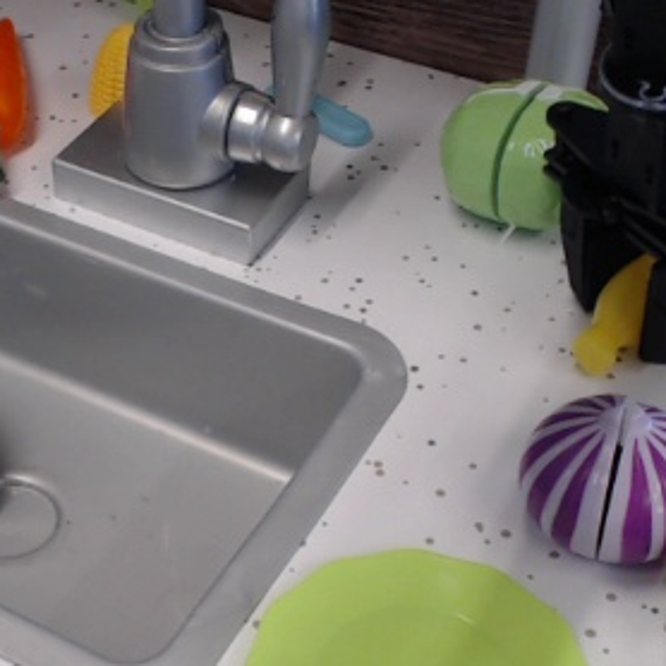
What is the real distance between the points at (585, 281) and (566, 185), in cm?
4.2
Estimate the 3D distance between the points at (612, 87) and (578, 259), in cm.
9.1
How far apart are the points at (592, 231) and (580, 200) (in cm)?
1.5
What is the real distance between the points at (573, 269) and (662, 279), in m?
0.053
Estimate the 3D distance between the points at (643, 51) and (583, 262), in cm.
10.3
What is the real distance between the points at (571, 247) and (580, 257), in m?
0.005
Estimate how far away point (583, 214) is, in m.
0.497
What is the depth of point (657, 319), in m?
0.489
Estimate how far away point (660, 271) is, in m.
0.472
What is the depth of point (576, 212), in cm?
49.9
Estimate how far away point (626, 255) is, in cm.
52.7
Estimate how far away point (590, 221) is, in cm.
50.2
